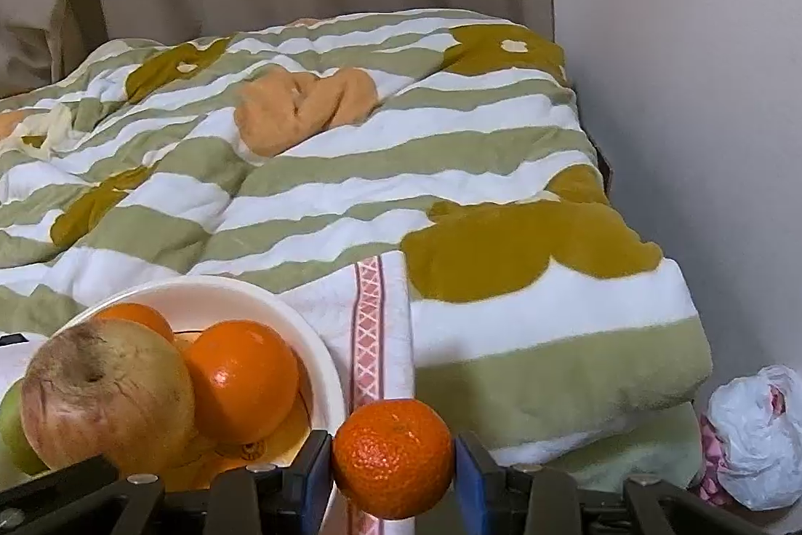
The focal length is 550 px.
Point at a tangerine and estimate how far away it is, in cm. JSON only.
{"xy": [395, 447], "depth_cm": 12.9}
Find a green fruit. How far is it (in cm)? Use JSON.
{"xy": [11, 434], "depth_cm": 21.8}
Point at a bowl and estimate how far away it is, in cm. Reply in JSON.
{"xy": [193, 303], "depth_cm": 28.6}
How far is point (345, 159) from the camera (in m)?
0.713
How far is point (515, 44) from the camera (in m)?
0.867
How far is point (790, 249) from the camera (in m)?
0.473
